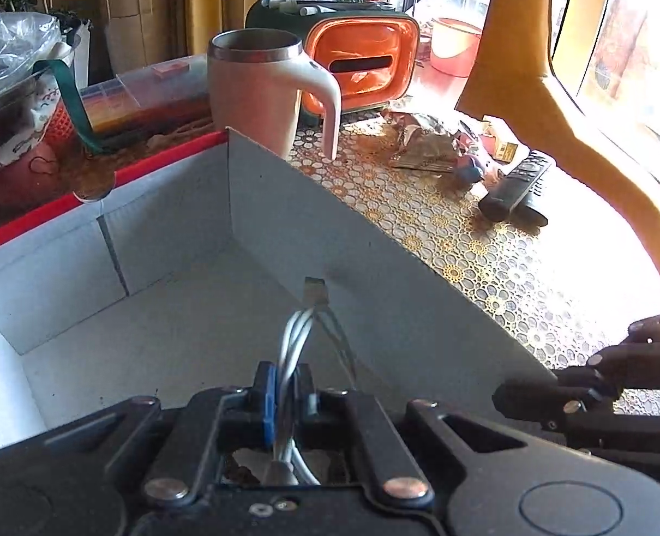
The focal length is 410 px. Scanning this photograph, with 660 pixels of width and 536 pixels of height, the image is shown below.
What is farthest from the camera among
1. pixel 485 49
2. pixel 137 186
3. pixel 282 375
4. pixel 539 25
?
pixel 485 49

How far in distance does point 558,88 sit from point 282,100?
74.6cm

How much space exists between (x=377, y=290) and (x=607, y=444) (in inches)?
5.83

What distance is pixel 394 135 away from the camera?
0.503 meters

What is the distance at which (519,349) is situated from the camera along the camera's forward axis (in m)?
0.167

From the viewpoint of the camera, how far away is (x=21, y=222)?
0.184 m

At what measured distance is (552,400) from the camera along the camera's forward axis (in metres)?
0.147

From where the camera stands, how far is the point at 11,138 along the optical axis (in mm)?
280

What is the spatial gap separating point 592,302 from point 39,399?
481mm

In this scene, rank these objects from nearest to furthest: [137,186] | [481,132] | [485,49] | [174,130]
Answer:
1. [137,186]
2. [174,130]
3. [481,132]
4. [485,49]

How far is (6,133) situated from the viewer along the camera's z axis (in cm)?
27.7

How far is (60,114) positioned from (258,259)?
26.6cm

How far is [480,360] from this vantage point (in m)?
0.186

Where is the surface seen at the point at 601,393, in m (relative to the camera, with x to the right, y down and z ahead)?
(0.113, 0.050, 0.134)

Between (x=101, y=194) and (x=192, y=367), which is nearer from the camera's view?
(x=101, y=194)

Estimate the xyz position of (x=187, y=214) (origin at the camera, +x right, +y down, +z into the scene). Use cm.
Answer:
(-10.0, -3.9, 27.5)

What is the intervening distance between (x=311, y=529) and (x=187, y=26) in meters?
1.671

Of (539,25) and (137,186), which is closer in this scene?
(137,186)

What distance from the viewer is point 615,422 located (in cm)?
11.4

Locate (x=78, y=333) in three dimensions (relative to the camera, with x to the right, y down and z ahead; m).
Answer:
(-0.183, 0.048, 0.254)

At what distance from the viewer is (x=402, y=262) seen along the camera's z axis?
7.99 inches

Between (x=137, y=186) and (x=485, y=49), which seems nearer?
(x=137, y=186)

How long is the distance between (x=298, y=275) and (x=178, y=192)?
3.98 inches
